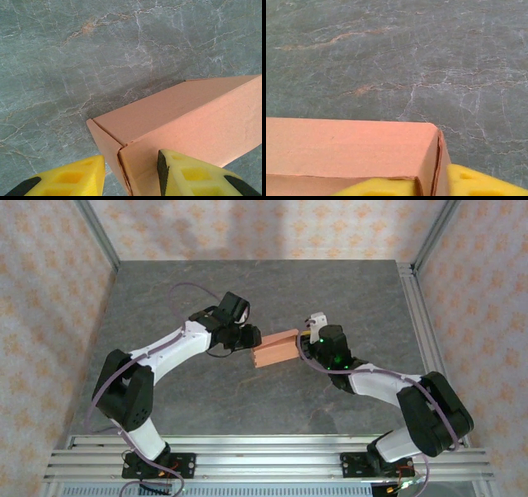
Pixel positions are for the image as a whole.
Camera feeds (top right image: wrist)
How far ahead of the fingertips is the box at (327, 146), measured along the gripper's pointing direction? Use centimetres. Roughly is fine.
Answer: 2 centimeters
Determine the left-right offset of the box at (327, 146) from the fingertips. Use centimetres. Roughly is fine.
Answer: 5 centimeters to the left
